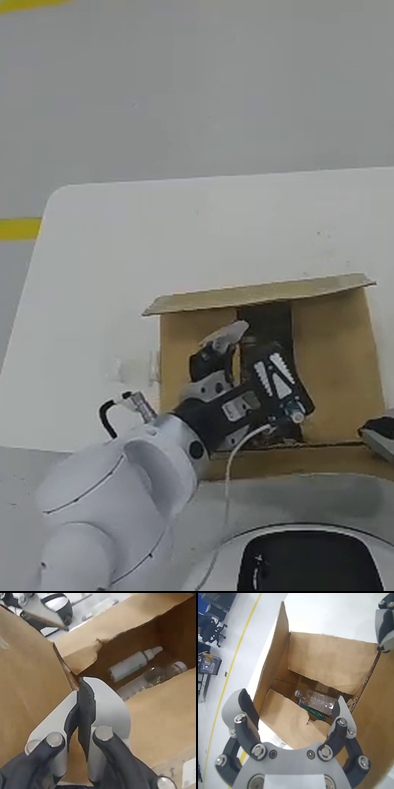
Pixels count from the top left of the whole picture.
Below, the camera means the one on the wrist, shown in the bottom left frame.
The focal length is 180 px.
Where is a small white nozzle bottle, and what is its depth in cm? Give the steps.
Position in the image: (134, 662)
Opposite edges: (110, 677), (162, 647)
Size in pixels = √((162 - 110)² + (677 - 647)²) = 60 px
Actual size ≈ 14.5 cm
Distance from the camera = focal length × actual size / size in pixels = 180 × 14.5 / 60 = 43.5 cm
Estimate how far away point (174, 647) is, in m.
0.383
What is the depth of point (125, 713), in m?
0.097
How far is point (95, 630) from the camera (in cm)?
31.9
